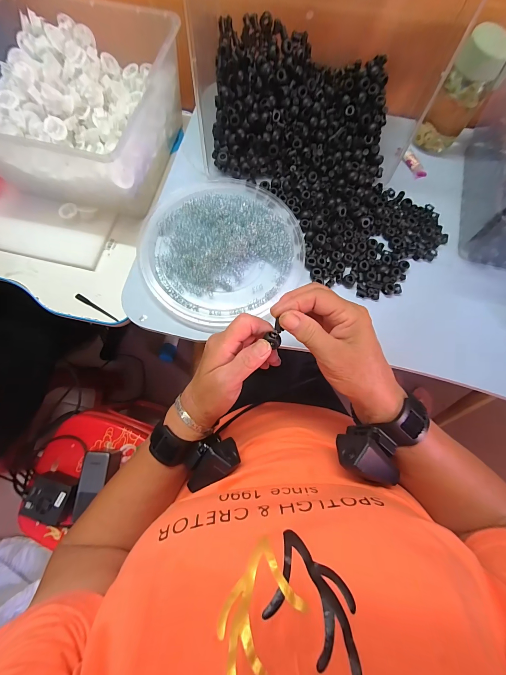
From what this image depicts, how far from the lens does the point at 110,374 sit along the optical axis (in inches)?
37.75

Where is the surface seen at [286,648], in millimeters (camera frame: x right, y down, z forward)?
(18, 167, 147)

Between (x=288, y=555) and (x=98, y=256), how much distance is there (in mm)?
520

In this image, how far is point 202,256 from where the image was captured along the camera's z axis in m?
0.40

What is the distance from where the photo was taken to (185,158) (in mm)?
463

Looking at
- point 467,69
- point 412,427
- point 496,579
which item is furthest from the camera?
point 467,69

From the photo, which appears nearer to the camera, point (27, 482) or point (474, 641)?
point (474, 641)

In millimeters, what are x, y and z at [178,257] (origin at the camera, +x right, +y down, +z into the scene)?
(-109, -117, 398)

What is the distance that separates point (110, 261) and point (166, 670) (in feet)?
1.67

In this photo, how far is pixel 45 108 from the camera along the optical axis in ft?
1.53

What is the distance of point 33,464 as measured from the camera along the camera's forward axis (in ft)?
2.00

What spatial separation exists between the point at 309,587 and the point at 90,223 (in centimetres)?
59.8

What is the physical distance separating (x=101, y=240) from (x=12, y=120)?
21.8 centimetres

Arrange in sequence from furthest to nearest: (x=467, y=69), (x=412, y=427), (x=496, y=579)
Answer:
(x=467, y=69), (x=412, y=427), (x=496, y=579)

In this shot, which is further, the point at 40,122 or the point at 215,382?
the point at 40,122

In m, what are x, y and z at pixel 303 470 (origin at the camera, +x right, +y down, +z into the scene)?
(0.050, 0.131, 0.269)

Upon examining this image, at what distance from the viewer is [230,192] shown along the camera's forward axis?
43.6 centimetres

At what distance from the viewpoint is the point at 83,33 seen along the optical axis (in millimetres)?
467

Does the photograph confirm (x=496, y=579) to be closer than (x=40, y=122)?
Yes

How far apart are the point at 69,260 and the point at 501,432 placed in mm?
1643

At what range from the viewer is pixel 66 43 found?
18.04 inches

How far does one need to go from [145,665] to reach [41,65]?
745 mm

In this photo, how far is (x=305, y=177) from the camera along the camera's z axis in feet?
1.45
